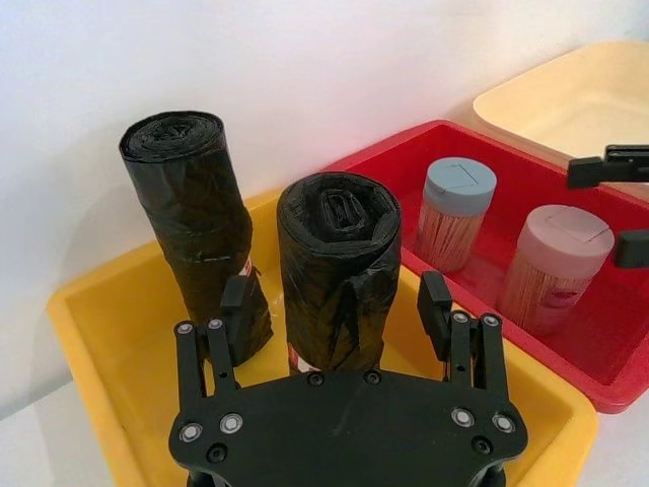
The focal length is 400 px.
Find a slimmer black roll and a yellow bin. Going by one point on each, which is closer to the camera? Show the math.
Slimmer black roll: at (193, 204), depth ≈ 17.8 cm
Yellow bin: at (90, 315), depth ≈ 24.7 cm
Comparison: 17.8 < 24.7
Closer to the camera: slimmer black roll
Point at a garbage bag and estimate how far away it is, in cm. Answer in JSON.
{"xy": [340, 274], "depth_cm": 12.4}
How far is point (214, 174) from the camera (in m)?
0.176
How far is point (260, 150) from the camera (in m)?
0.279
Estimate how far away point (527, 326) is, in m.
0.280
